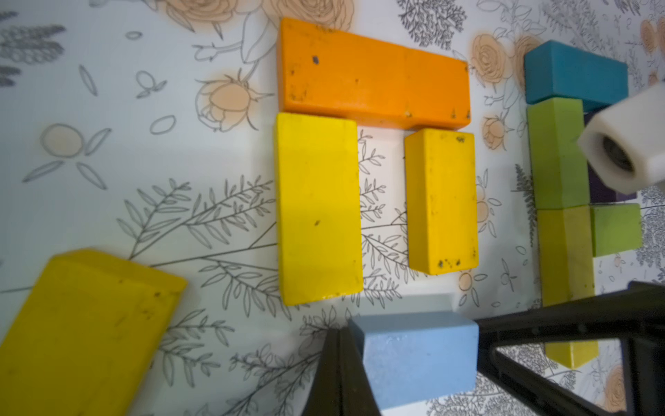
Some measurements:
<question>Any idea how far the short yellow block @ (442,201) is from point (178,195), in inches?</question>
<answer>4.0 in</answer>
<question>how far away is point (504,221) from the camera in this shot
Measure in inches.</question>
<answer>5.4 in</answer>
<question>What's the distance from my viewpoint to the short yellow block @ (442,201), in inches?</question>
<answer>4.0 in</answer>
